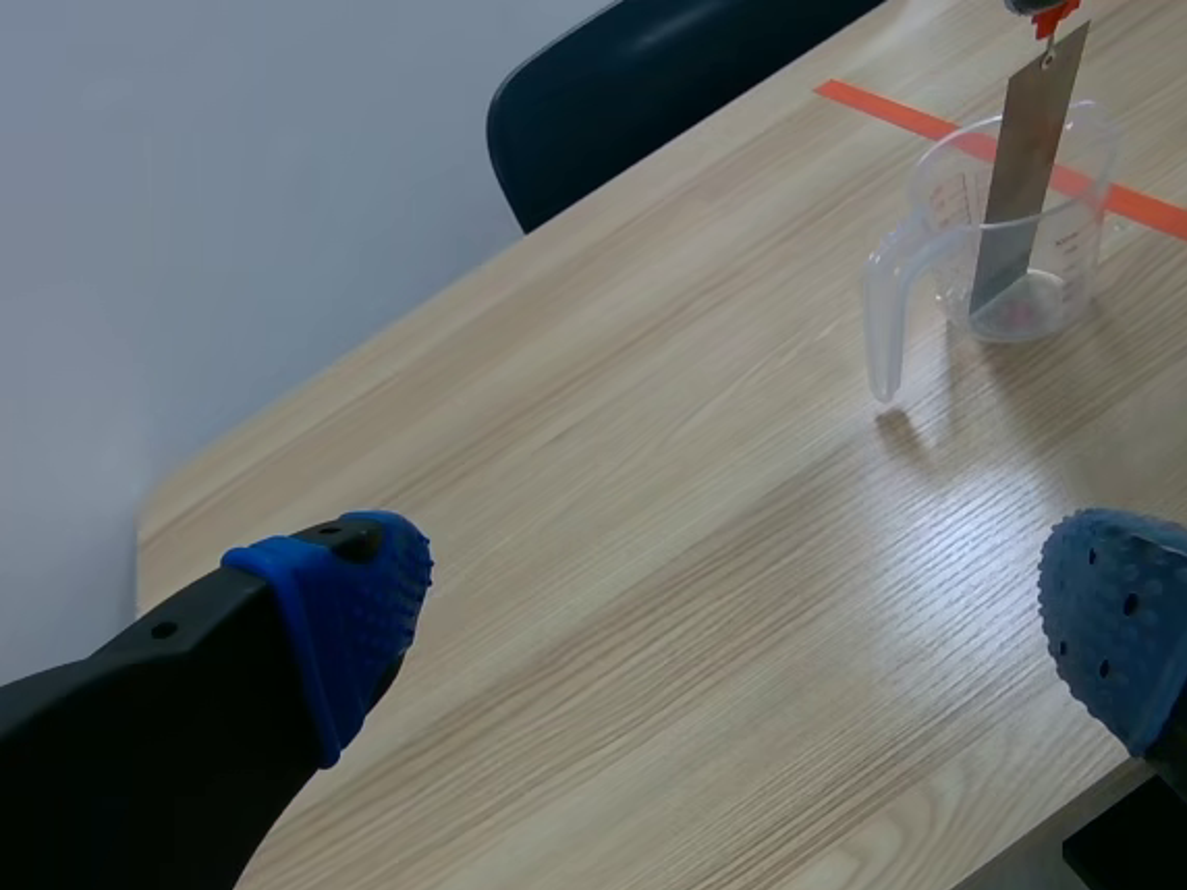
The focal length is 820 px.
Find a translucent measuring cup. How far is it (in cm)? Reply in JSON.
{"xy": [939, 239], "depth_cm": 37.0}
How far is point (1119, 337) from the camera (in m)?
0.400
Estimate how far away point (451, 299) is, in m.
0.675
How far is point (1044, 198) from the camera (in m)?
0.401
